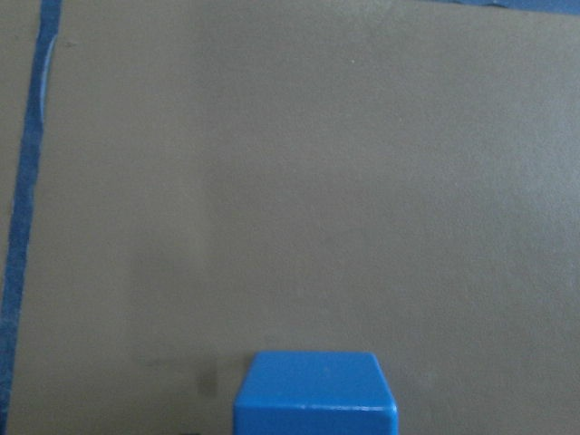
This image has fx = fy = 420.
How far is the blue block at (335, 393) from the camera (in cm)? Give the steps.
Physical size ≈ 4.9 cm
Endpoints: (238, 393), (391, 393)
Size in the image = 391 − 238 = 153 px
Distance = focal length × physical size ÷ size in the image = 420 × 4.9 ÷ 153 = 13.5 cm
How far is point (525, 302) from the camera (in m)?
0.174
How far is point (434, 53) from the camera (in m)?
0.176
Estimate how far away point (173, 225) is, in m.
0.182
